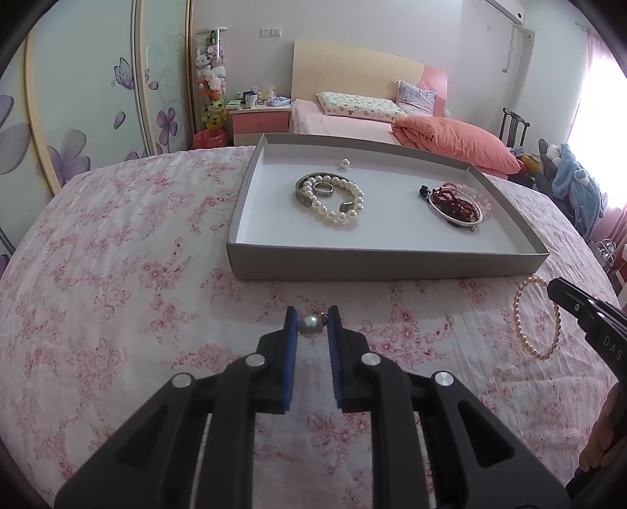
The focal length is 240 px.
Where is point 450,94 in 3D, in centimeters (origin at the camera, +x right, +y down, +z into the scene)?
(144.2, -168.4, 179.7)

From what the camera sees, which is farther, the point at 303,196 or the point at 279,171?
the point at 279,171

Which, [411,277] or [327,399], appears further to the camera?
[411,277]

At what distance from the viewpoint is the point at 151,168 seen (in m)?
0.28

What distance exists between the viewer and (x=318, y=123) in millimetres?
1341

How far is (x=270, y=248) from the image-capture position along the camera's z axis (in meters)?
0.14

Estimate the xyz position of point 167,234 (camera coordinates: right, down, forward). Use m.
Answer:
(-0.133, -0.019, 0.191)

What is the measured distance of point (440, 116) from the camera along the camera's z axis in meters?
1.85

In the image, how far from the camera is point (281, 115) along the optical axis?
159.4cm

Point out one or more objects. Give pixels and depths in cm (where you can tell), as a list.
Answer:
- loose pearl (344,164): 28.9 cm
- floral bedspread (118,273): 15.5 cm
- grey tray (384,262): 15.7 cm
- grey pearl earring (310,326): 12.2 cm
- silver bangle (455,203)

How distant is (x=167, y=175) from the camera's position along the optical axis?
0.26m

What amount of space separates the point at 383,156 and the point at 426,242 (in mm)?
158

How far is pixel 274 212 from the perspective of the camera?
0.719ft

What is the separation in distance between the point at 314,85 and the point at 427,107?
1.05m

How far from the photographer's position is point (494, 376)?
0.400 ft

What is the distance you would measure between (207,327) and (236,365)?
0.08 meters

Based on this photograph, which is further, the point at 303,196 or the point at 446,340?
the point at 303,196

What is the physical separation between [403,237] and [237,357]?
17.2 cm
